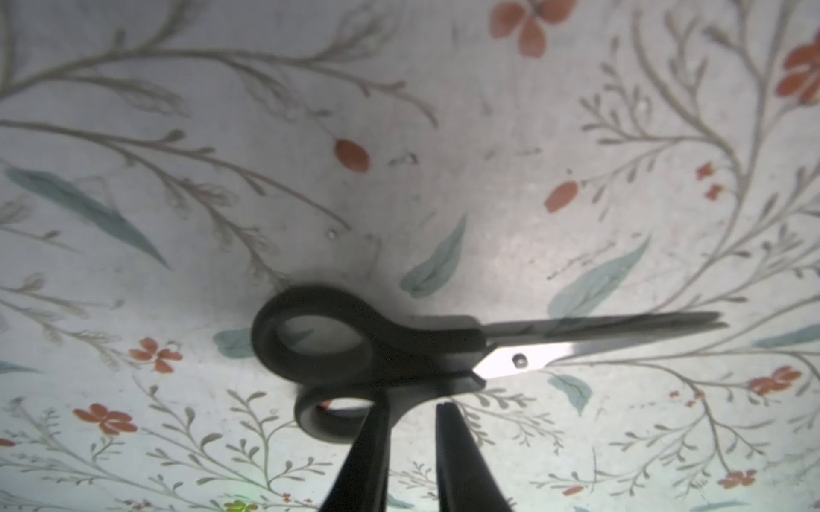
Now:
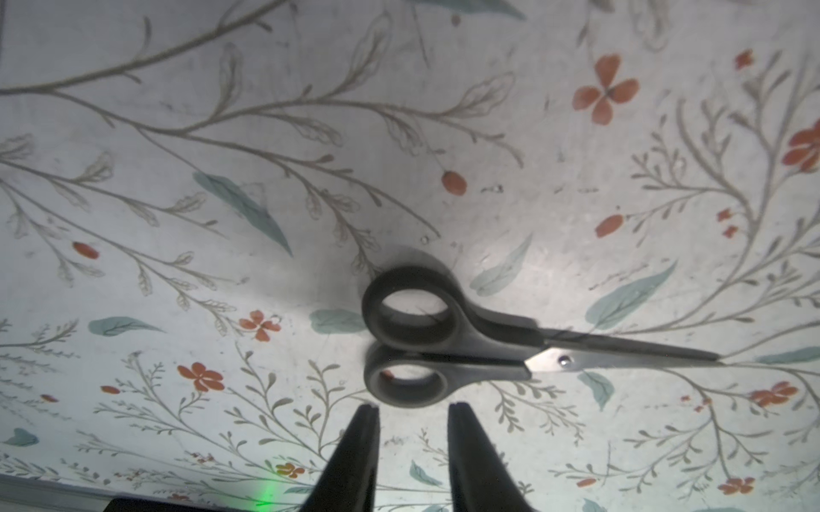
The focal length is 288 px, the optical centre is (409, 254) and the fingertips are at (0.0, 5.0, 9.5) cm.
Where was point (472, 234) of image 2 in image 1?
[390, 221]
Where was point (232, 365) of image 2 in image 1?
[137, 402]
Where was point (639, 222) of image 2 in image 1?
[599, 189]
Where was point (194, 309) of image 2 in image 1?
[68, 342]
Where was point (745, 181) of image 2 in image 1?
[729, 124]
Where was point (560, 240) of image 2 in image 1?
[502, 220]
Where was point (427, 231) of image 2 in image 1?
[331, 222]
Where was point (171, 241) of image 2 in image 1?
[8, 262]
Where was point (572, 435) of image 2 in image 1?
[550, 444]
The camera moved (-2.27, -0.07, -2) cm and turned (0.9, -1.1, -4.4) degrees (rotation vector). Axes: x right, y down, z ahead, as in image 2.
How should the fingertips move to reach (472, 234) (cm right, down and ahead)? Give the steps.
Match in image 1: (390, 221)
Lens distortion: small
With the camera's turn undone = (390, 221) rotated by (-0.9, 1.1, 4.4) degrees = (398, 224)
Parallax in x = 398 − 472 = -74 px
Pixels from centre = 398 − 409 = -11 px
Depth = (focal length × move right − pixels from centre × move ahead) ÷ parallax = (288 × (-2.27) − (-11) × (-2)) ÷ (-74) = (-653.76 − 22) ÷ (-74) = -675.76 ÷ (-74) = 9.1 cm
Right of the camera = (x − centre x) × depth ÷ focal length = (472 − 409) × 9.1 ÷ 288 = 2.0 cm
Down from the camera = (y − centre y) × depth ÷ focal length = (234 − 254) × 9.1 ÷ 288 = -0.6 cm
From the fingertips = (right, down, depth) − fingertips = (2.0, -0.6, 9.1) − (0.0, 5.0, 9.5) = (2.0, -5.6, -0.4) cm
Between the fingers? no
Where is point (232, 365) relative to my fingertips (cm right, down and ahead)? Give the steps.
Match in image 1: (137, 402)
Lens distortion: small
With the camera's turn undone = (137, 402) rotated by (-0.9, 1.1, 4.4) degrees = (135, 384)
Parallax in x = 135 − 232 = -97 px
Pixels from centre = 135 − 409 = -274 px
Depth = (focal length × move right − pixels from centre × move ahead) ÷ parallax = (288 × (-2.27) − (-274) × (-2)) ÷ (-97) = (-653.76 − 548) ÷ (-97) = -1201.76 ÷ (-97) = 12.4 cm
Right of the camera ≈ -7.7 cm
Down from the camera ≈ 4.5 cm
From the fingertips = (right, down, depth) − fingertips = (-7.7, 4.5, 12.4) − (0.0, 5.0, 9.5) = (-7.7, -0.5, 2.9) cm
Between the fingers? no
